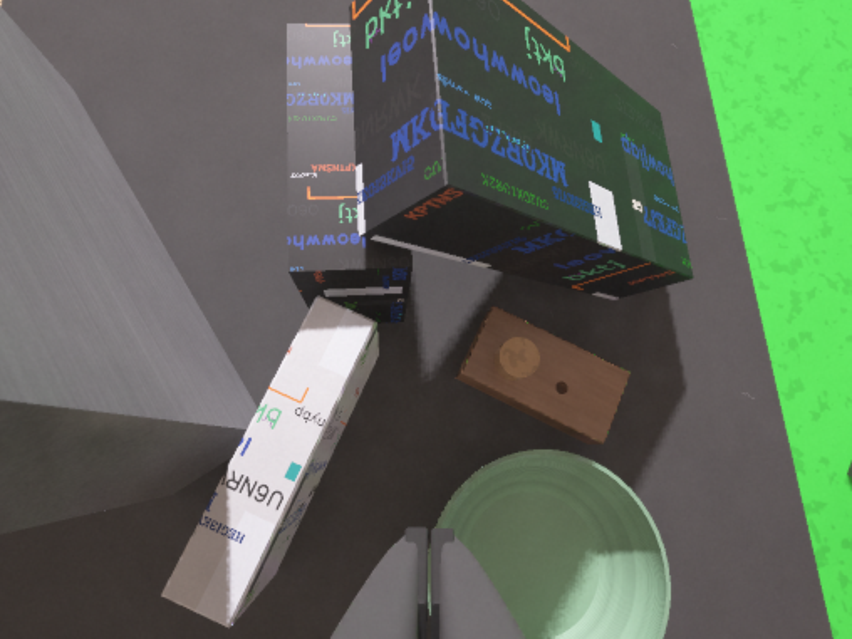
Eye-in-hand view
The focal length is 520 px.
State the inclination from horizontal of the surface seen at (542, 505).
0 degrees
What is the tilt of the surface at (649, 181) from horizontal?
37 degrees
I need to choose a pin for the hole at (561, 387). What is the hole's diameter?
5 millimeters
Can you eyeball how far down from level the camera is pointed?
76 degrees
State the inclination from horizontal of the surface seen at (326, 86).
0 degrees
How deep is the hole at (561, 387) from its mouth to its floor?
6 millimeters
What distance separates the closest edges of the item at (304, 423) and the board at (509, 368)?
33 millimeters
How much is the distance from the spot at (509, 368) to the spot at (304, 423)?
80 millimeters
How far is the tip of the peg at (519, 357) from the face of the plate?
10 millimeters
